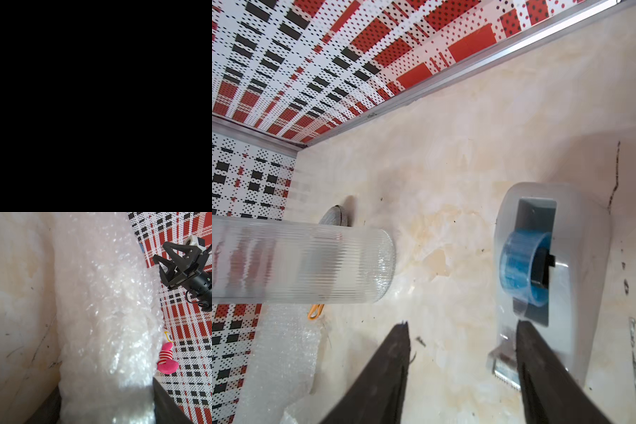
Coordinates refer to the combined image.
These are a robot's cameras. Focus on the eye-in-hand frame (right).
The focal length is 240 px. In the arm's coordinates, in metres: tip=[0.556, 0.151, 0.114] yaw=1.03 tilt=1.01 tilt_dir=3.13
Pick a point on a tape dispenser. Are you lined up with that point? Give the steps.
Tape dispenser: at (580, 256)
Going straight down, the gripper lands at: (547, 326)
Offset right in the image ≈ 0.038 m
Offset up in the image ≈ 0.036 m
Image right, in the arm's axes = (cos(yaw), sin(yaw)) = (cos(1.03), sin(1.03)) = (0.515, 0.857)
Image up, in the arm's axes = (-sin(yaw), cos(yaw)) = (-0.857, 0.515)
Move = offset right × image right + offset up × image up = 0.038 × (0.515, 0.857) + 0.036 × (-0.857, 0.515) = (-0.011, 0.051) m
New position = tip + move = (0.556, 0.151) + (-0.011, 0.051) = (0.545, 0.202) m
Distance to move = √((-0.011)² + 0.051²) = 0.052 m
Lined up (within 0.02 m)? 0.052 ≥ 0.02, so no
